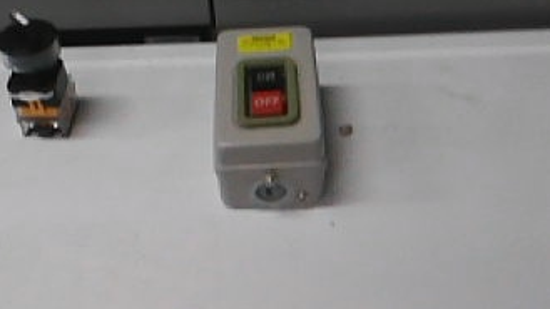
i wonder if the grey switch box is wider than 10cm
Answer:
No.
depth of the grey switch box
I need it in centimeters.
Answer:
43cm.
